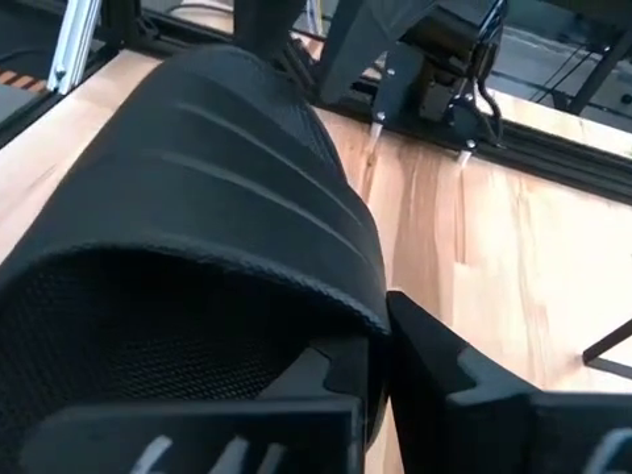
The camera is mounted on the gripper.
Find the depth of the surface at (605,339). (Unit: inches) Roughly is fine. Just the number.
13

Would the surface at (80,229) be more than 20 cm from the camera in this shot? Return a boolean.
False

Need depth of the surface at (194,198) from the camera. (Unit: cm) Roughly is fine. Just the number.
8

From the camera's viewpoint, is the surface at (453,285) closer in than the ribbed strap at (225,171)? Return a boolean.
False

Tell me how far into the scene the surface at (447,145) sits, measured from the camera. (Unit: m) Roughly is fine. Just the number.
0.48

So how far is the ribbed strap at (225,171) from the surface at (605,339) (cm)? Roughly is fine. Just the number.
35

